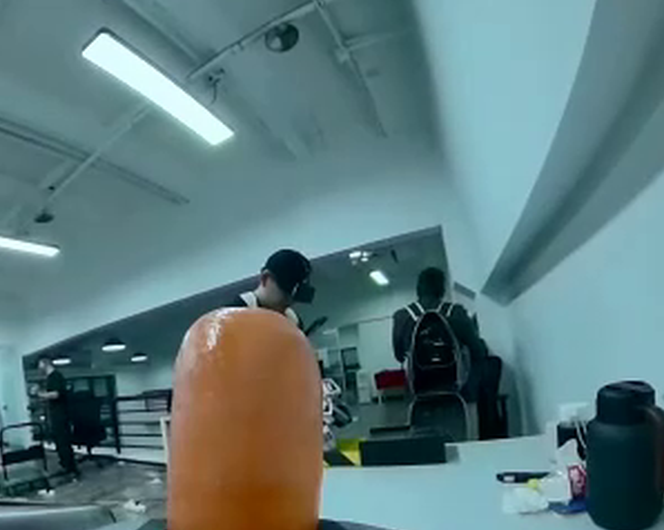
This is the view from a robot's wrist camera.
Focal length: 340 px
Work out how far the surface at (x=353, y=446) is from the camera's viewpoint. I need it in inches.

38.2 in.

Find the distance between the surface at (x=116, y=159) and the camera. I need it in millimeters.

2870 mm.

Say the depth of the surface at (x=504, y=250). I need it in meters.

1.586 m.

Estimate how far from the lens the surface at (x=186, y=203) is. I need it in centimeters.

384.2 cm.

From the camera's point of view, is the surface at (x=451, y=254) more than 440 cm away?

No.

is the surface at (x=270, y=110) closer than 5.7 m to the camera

Yes.

